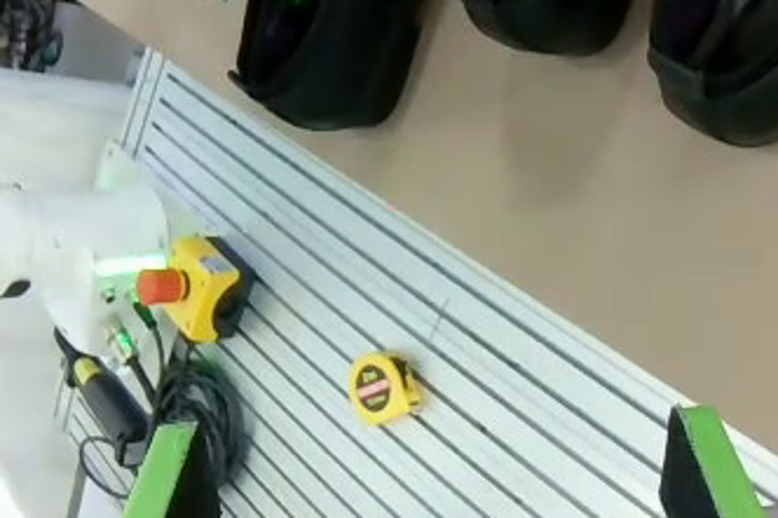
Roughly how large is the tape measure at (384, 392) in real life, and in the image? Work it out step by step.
Actual size: about 5.8 cm
Endpoints: (365, 355), (397, 418)
Size in pixels = sqrt((397 - 365)^2 + (418 - 355)^2) = 71 px
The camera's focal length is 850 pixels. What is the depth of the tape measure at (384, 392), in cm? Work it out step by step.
Depth = focal length * actual size / size in pixels = 850 * 5.8 / 71 = 69.4 cm
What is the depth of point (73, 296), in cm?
83.6
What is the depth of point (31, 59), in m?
2.98
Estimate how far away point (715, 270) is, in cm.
39.3
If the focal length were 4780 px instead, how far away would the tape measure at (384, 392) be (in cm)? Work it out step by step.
Depth = focal length * actual size / size in pixels = 4780 * 5.8 / 71 = 390.5 cm
